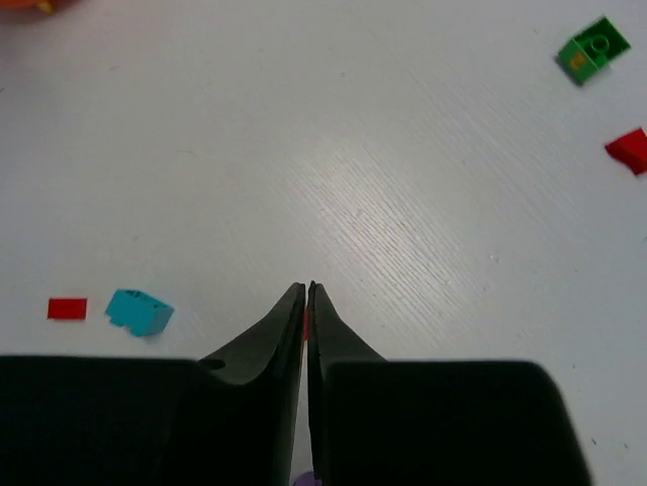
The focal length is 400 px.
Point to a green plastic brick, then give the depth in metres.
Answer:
[593,49], 0.291 metres

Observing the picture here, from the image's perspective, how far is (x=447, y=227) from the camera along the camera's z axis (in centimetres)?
29.8

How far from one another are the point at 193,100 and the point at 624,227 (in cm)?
34.7

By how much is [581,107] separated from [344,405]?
36.1 centimetres

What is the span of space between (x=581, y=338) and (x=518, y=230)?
0.294ft

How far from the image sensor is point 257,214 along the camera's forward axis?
30.4 centimetres

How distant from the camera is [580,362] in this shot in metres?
0.281

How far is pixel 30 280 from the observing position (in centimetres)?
30.3

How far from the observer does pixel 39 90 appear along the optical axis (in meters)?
0.324

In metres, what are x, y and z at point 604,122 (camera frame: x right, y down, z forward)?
(0.218, -0.099, 0.304)

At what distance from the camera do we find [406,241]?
0.975 feet

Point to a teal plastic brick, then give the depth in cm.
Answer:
(137, 311), 26.6 cm

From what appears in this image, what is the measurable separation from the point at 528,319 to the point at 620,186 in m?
0.125

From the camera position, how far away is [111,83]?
32.2 centimetres

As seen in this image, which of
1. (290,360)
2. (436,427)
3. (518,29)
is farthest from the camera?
(518,29)

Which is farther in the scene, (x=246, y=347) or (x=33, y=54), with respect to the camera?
(x=33, y=54)

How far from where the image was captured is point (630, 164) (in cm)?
29.6

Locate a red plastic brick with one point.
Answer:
(632, 151)

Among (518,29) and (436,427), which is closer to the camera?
(436,427)

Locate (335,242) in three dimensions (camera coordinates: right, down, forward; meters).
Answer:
(0.008, -0.005, 0.299)
